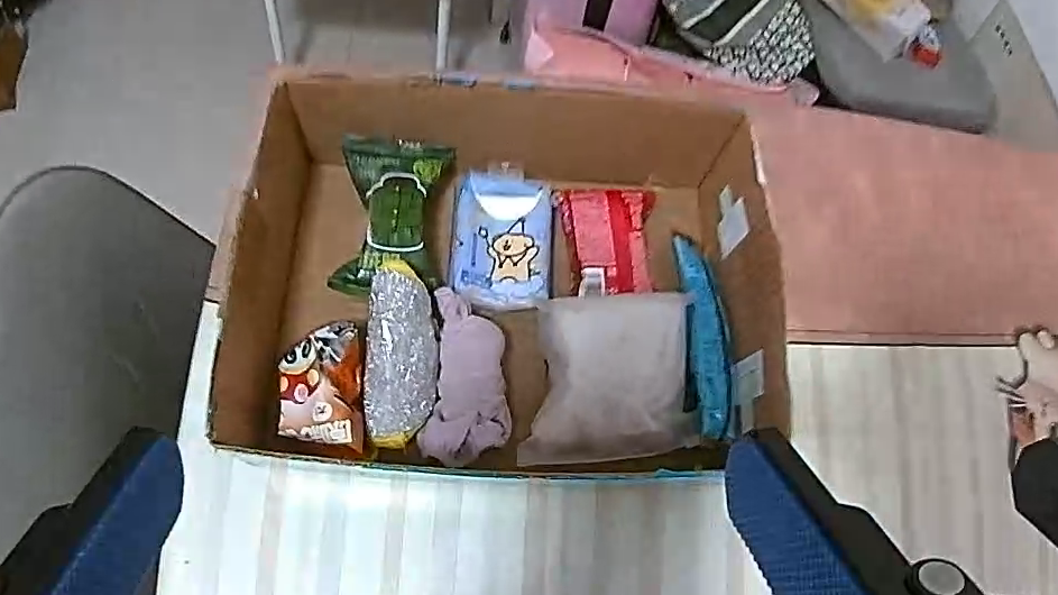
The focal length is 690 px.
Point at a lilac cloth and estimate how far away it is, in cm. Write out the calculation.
Location: (469, 390)
Edges: (460, 465), (480, 314)
Size in pixels = √((480 - 460)² + (465 - 314)²) = 152 px
True size ≈ 10.0 cm
Depth = focal length · true size / size in pixels = 690 · 10.0 / 152 = 45.4 cm
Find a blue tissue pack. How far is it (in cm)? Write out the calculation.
Location: (499, 240)
Edges: (498, 309), (502, 174)
Size in pixels = √((502 - 498)² + (309 - 174)²) = 135 px
True size ≈ 10.1 cm
Depth = focal length · true size / size in pixels = 690 · 10.1 / 135 = 51.6 cm
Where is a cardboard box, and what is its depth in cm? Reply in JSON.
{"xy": [266, 280], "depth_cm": 45.4}
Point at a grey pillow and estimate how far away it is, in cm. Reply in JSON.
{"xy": [609, 374], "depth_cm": 41.7}
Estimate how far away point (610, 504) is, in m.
0.438
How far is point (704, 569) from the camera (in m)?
0.415
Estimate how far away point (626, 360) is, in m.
0.420
